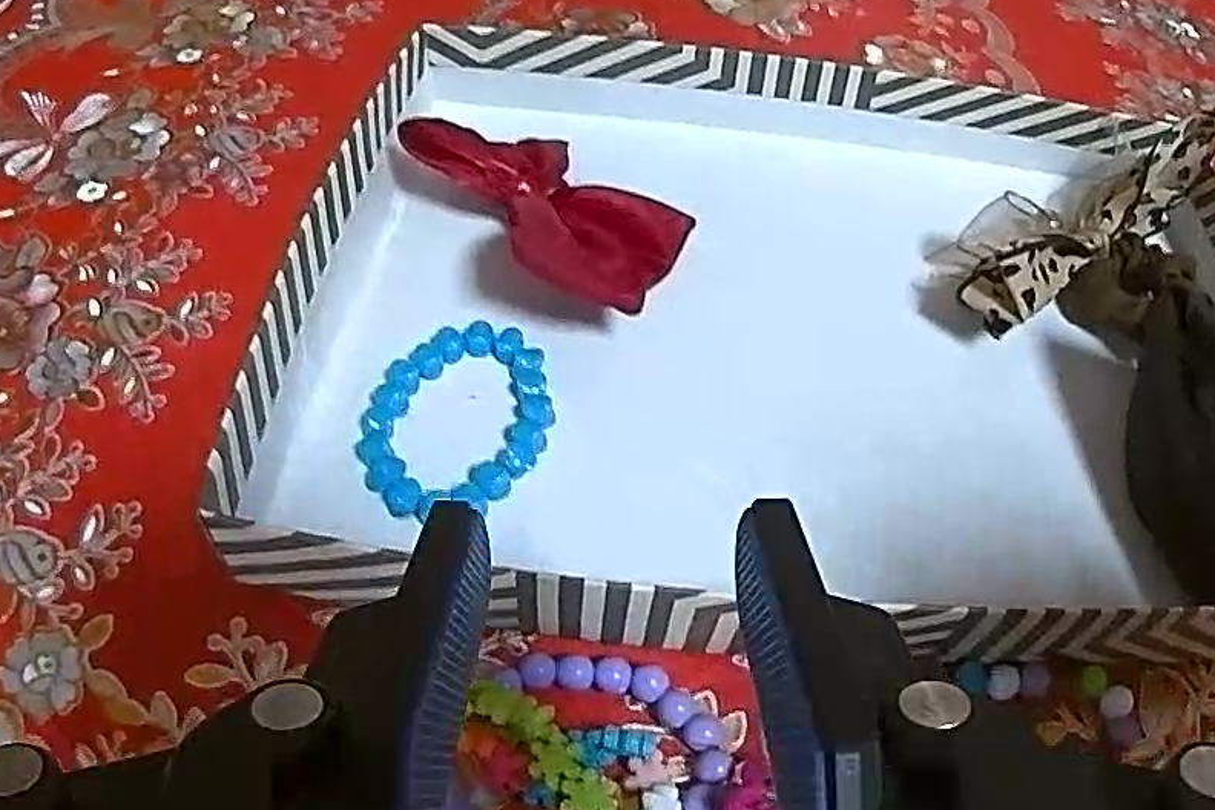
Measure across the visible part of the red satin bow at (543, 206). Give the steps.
Real size ≈ 10.5 cm
Opposite edges: (399, 123), (663, 276)
Apparent size = sqrt((663 - 399)^2 + (276 - 123)^2) = 305 px
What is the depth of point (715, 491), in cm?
25.8
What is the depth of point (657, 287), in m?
0.313
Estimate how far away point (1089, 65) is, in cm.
45.6
